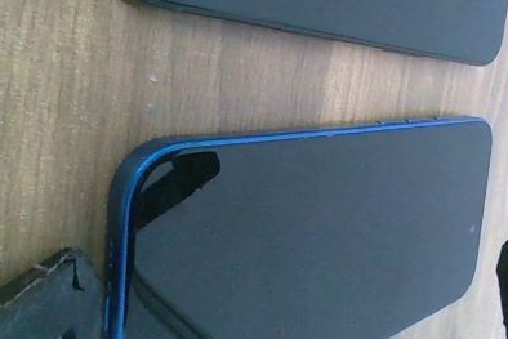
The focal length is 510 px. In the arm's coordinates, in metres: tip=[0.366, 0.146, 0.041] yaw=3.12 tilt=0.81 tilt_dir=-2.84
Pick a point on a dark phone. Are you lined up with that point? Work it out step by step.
Dark phone: pixel (270, 254)
Spot straight below the gripper: (229, 236)
Error right in the image: about 0.011 m
Error up in the image: about -0.009 m
Image right, in the arm's axes = (cos(yaw), sin(yaw)) = (cos(3.12), sin(3.12)) = (-1.000, 0.022)
Image up, in the arm's axes = (-sin(yaw), cos(yaw)) = (-0.022, -1.000)
Move = error right * image right + error up * image up = 0.011 * (-1.000, 0.022) + (-0.009) * (-0.022, -1.000) = (-0.011, 0.009) m
New position = tip + move = (0.366, 0.146) + (-0.011, 0.009) = (0.355, 0.155) m
Distance to move = sqrt((-0.011)^2 + 0.009^2) = 0.014 m
Lined up (within 0.02 m)? 0.014 < 0.02, so yes
